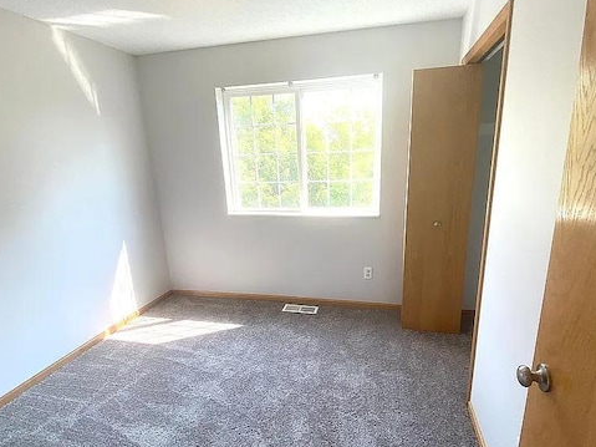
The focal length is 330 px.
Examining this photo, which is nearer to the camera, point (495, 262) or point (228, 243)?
point (495, 262)

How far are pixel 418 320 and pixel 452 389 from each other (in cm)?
68

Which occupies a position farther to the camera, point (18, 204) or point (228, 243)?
point (228, 243)

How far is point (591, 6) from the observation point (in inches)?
25.1

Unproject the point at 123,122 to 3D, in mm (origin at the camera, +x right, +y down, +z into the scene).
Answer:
(-1481, -852, 2914)

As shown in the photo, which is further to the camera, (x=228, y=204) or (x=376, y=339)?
(x=228, y=204)

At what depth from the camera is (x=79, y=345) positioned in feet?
8.17

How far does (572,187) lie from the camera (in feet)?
2.15

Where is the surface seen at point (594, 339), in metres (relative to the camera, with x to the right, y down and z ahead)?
(0.54, 0.21, 0.56)

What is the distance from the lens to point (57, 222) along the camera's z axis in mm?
2353

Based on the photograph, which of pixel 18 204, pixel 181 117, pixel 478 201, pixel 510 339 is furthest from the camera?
pixel 181 117

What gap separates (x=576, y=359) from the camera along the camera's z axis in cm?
61

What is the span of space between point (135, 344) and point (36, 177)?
1.37 m

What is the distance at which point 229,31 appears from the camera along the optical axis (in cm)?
249

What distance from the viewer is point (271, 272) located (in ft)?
10.3

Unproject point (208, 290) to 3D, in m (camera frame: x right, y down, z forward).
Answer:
(-0.92, 0.71, 3.39)

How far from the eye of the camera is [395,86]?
254cm

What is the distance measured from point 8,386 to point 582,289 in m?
2.87

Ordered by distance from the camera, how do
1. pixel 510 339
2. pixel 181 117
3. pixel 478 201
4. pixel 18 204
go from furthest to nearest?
pixel 181 117, pixel 478 201, pixel 18 204, pixel 510 339

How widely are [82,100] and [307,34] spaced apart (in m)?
1.76

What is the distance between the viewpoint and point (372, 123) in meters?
2.73

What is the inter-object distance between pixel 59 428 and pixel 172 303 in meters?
1.55

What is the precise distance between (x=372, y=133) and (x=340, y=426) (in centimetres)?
215
